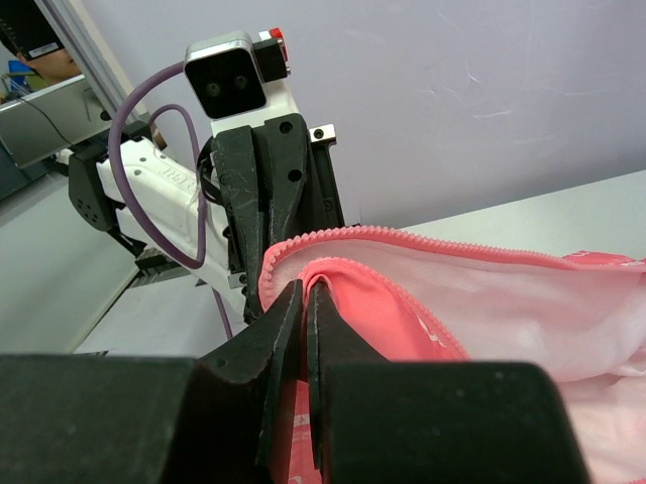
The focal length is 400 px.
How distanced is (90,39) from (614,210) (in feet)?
2.682

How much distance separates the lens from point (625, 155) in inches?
24.28

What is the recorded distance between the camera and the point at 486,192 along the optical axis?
2.261 ft

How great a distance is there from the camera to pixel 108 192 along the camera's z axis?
431 millimetres

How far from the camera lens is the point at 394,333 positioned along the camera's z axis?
14.3cm

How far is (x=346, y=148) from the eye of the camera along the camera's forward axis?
68.5 centimetres

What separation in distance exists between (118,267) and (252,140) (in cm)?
272.5

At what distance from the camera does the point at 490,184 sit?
68.0 cm

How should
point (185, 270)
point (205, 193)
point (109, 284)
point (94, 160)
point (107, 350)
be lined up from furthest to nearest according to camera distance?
1. point (109, 284)
2. point (185, 270)
3. point (107, 350)
4. point (94, 160)
5. point (205, 193)

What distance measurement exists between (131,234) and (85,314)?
223.6 centimetres

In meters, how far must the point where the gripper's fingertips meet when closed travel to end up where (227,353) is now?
0.070

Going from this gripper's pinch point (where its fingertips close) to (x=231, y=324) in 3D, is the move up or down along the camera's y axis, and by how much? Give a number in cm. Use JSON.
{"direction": "down", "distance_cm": 11.3}

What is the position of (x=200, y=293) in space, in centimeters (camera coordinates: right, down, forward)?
(-25.0, 9.4, 80.5)

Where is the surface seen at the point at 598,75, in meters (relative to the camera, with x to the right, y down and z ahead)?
(0.395, -0.248, 0.561)

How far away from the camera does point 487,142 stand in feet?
2.104

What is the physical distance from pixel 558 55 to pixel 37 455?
0.698 m

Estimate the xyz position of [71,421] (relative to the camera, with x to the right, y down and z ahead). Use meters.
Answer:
(-0.020, 0.014, 0.031)

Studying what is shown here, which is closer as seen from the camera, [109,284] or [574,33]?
[574,33]

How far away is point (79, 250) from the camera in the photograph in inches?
94.40

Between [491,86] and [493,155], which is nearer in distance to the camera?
[491,86]

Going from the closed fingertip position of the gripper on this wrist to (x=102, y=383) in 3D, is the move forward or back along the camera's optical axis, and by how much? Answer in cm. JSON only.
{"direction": "back", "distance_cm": 11.7}

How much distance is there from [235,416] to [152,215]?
16.63 inches

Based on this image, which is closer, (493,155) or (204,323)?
(493,155)

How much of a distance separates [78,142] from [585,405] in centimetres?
98.7

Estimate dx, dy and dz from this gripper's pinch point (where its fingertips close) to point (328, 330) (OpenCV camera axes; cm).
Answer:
(0.8, 0.4, -5.3)

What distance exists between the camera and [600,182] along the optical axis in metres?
0.609

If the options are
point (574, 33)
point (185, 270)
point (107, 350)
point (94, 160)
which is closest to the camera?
point (94, 160)
